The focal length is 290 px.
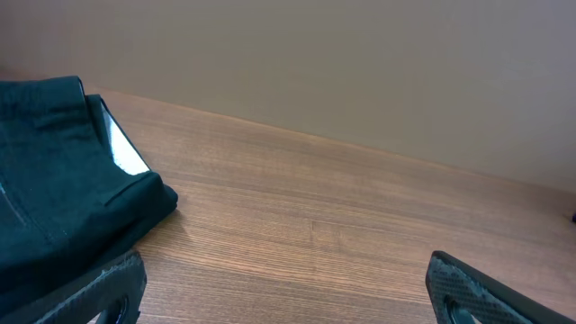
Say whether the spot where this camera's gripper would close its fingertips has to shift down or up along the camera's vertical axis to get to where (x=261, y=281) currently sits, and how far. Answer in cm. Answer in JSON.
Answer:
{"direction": "down", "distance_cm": 8.4}

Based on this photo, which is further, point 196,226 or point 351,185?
point 351,185

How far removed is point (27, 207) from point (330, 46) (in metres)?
0.481

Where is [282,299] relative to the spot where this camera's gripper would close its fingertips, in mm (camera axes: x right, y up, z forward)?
(-5, -97, 184)

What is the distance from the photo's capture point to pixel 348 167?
54.4 cm

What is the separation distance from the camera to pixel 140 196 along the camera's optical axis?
0.268 meters

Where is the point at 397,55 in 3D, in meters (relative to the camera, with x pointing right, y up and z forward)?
(0.201, 0.199, 0.538)

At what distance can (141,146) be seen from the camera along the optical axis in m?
0.443

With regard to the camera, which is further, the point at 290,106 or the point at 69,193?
the point at 290,106

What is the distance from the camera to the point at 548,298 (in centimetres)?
37.1

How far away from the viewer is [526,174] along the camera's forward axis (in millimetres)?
681

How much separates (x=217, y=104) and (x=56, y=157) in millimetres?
322

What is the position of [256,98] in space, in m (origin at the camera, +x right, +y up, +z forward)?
(-0.066, 0.129, 0.587)

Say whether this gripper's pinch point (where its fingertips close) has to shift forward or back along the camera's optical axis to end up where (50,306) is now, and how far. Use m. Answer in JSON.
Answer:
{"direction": "back", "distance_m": 0.035}

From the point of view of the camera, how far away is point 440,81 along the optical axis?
0.564 metres

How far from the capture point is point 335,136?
2.072 ft

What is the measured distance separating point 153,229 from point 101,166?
96 mm

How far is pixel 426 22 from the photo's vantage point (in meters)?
0.506

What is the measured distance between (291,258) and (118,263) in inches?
10.28

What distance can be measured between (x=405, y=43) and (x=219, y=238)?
0.463 metres

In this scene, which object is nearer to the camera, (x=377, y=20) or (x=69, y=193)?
(x=69, y=193)

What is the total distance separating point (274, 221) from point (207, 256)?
0.322ft

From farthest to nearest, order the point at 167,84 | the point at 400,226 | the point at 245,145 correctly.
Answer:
1. the point at 167,84
2. the point at 245,145
3. the point at 400,226

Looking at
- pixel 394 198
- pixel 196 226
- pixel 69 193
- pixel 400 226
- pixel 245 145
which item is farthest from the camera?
pixel 245 145

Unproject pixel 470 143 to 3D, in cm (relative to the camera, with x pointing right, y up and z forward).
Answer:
(39.9, 4.3, 63.8)

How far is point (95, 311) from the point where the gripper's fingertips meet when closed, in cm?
5.3

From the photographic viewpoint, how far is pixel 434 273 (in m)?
0.091
